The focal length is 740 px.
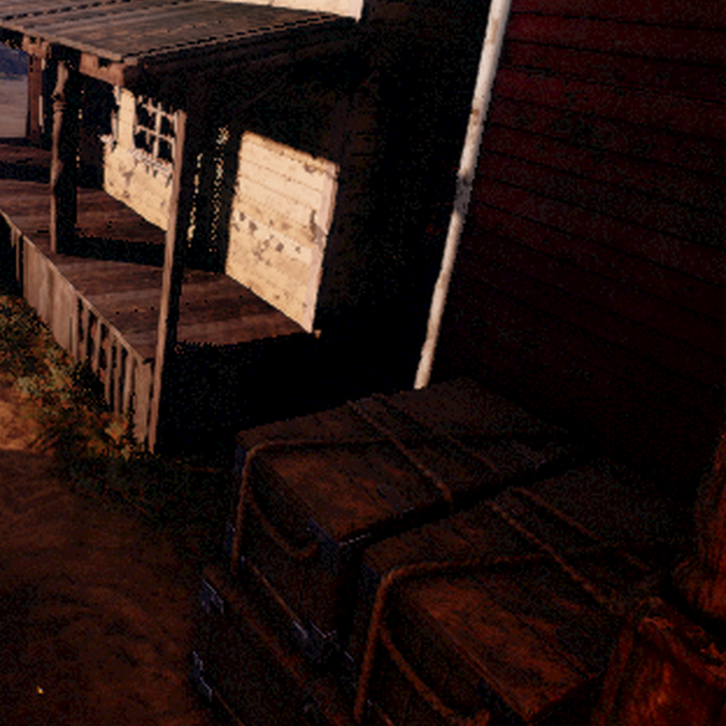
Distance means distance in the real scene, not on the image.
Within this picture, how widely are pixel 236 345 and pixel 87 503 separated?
6.76 feet

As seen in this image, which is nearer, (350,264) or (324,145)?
(324,145)

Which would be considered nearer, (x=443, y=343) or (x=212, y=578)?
(x=212, y=578)

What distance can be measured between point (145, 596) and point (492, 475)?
2771 millimetres

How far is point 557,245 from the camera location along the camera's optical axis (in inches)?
230

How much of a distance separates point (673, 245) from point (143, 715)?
14.7ft

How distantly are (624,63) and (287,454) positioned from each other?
3.44 metres

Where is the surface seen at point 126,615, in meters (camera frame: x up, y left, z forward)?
(-1.79, 1.72, 5.56)

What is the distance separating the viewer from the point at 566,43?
5.40 m

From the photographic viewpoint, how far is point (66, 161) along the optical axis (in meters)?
8.24

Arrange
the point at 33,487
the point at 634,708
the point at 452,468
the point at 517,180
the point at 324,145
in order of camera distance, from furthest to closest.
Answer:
the point at 324,145 → the point at 33,487 → the point at 517,180 → the point at 452,468 → the point at 634,708

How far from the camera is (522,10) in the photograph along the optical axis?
220 inches

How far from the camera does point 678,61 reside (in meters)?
4.92

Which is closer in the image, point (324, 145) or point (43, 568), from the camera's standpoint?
point (43, 568)

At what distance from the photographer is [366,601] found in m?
4.01

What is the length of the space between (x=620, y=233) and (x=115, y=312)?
4.79 metres

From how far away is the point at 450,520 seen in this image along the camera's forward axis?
4313 millimetres

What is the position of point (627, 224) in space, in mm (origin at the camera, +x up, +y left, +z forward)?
(980, -1761, 5437)

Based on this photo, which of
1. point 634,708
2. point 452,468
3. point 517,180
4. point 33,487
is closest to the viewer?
point 634,708

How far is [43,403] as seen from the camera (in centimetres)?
761

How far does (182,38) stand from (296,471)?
404cm

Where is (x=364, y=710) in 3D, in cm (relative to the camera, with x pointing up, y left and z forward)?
(-167, 4, 416)

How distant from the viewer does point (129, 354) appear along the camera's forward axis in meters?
7.18
